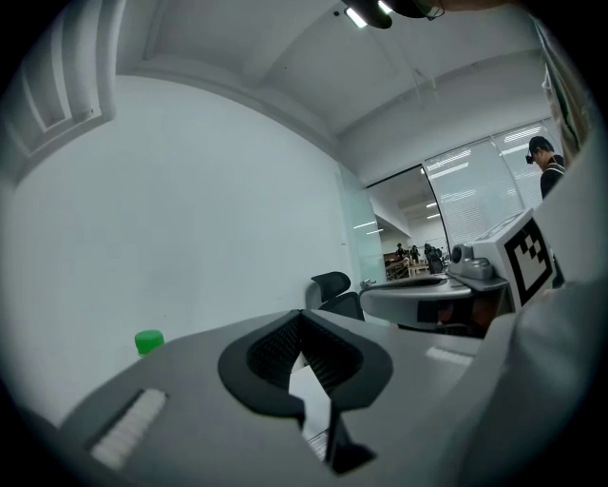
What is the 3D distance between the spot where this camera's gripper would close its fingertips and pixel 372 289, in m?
0.064

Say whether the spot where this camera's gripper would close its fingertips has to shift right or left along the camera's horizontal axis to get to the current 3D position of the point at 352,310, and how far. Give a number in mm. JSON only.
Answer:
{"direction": "right", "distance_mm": 342}

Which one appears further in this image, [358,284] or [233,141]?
[358,284]

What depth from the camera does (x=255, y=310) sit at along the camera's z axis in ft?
2.098

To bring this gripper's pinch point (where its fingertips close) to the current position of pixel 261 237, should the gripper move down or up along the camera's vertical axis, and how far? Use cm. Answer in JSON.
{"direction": "up", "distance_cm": 7.7}

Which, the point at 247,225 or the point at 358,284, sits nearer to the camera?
the point at 247,225

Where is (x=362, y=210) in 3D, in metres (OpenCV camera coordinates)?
(0.752, -0.391, 1.703)

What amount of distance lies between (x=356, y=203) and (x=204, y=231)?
1.604 metres

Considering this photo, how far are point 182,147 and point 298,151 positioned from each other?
0.918m

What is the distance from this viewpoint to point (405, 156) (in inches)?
60.73

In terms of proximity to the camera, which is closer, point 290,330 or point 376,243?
point 290,330

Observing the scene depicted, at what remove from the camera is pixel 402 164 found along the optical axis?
158.2cm

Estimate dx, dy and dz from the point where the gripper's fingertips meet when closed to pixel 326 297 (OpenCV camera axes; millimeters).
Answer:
(130, 271, 688)

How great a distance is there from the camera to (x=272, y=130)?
3.209 feet

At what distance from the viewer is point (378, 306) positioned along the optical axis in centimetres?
11.5

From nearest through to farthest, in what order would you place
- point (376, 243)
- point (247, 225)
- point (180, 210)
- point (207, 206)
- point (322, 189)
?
point (180, 210), point (207, 206), point (247, 225), point (322, 189), point (376, 243)

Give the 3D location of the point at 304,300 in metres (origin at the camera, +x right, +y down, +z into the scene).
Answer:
(0.012, 0.367, 0.861)

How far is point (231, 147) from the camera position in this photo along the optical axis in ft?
2.331

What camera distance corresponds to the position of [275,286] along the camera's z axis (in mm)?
747

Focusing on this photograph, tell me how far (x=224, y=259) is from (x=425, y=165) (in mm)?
2340

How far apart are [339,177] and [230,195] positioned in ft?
4.361

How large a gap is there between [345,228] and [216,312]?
4.112ft

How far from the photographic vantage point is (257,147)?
85.0 centimetres

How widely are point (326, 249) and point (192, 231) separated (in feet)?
2.910

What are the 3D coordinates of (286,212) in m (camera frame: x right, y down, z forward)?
(-0.104, -0.188, 0.906)

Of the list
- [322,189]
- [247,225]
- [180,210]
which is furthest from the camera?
[322,189]

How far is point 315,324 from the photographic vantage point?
0.086 metres
